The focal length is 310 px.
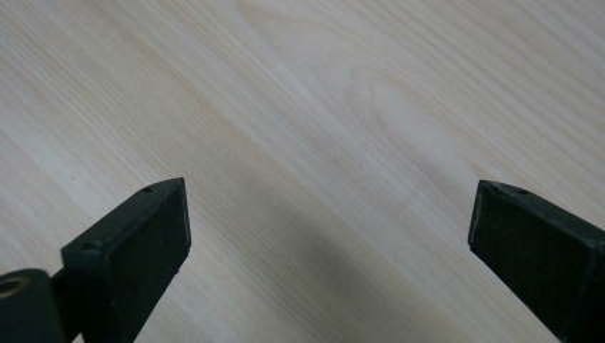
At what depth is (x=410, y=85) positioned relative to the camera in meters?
0.17

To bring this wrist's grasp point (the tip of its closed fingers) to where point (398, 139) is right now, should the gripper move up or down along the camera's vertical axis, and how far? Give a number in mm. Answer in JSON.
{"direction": "up", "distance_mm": 23}

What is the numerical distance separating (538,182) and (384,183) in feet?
0.27

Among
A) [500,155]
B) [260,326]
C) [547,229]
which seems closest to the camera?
[547,229]

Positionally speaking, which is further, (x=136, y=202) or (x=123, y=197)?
(x=123, y=197)

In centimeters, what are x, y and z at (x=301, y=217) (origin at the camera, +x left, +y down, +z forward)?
(0.0, 2.3, 15.1)

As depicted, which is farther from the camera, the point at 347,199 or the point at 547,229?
the point at 347,199

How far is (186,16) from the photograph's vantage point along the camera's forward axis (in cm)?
17.1

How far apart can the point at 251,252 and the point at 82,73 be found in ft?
0.42

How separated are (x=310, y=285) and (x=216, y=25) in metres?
0.14

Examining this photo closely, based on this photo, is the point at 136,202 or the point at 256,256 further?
the point at 256,256

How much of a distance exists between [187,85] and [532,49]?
19.7 cm

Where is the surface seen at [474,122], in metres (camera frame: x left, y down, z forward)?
(-0.093, -0.026, 0.167)

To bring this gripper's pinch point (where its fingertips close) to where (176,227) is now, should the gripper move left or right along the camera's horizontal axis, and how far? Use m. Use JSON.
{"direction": "left", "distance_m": 0.042}

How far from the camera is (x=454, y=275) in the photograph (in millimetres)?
149

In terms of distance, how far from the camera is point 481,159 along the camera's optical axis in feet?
0.53

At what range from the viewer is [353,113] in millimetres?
164

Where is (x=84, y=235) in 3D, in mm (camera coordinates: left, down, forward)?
(43, 13, 62)

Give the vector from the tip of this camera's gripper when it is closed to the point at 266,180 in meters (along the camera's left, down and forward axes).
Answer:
(0.027, -0.002, 0.041)

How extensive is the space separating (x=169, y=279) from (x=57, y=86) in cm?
13.9

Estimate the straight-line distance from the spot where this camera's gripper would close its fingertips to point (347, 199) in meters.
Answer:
0.04

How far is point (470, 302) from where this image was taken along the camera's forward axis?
0.482 feet

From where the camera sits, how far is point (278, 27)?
17.2 centimetres

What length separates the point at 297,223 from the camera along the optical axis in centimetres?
15.0

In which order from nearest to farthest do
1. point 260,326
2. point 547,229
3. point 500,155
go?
1. point 547,229
2. point 260,326
3. point 500,155

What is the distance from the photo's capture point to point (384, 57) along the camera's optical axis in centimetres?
17.2
